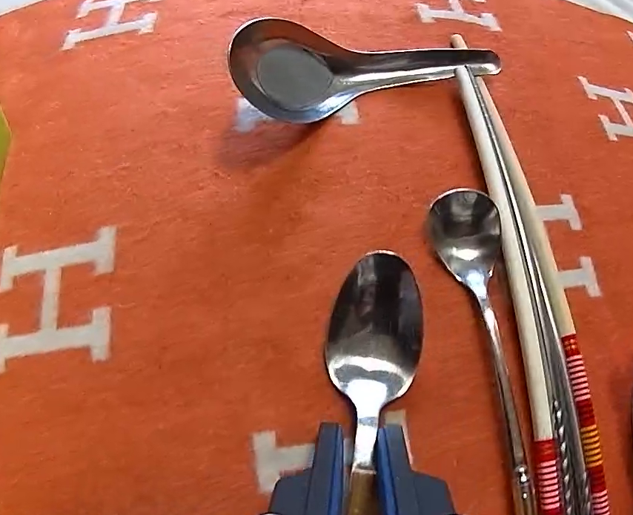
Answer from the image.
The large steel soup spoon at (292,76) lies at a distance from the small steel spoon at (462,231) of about 82 mm.
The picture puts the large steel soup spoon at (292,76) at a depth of 158 mm.
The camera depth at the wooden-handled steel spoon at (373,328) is 132 mm.
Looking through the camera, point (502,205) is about 152 mm away.
